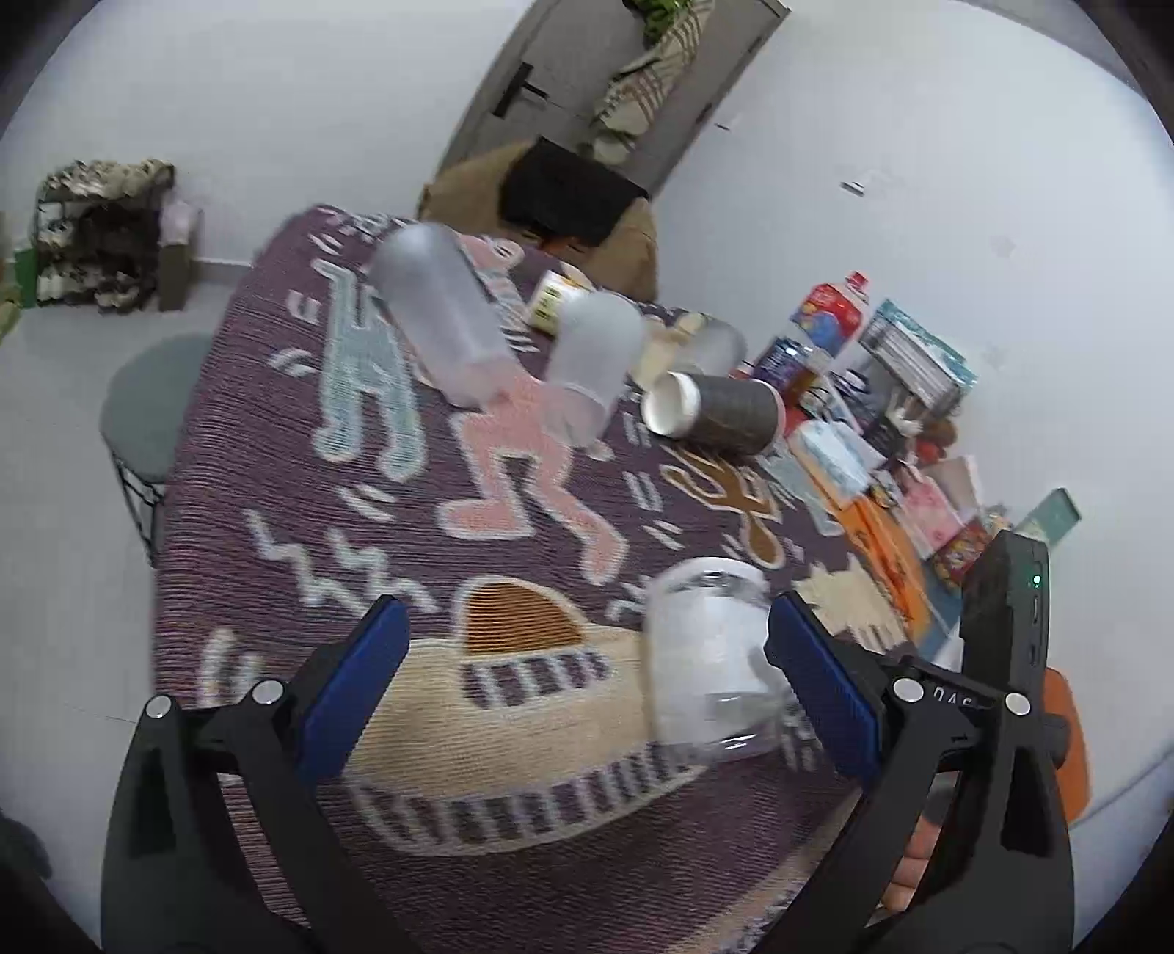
The dark paper cup — how wide is it in reality? [centimeters]
7.5
Can you tell how far the dark jacket is from the camera? [centimeters]
91.3
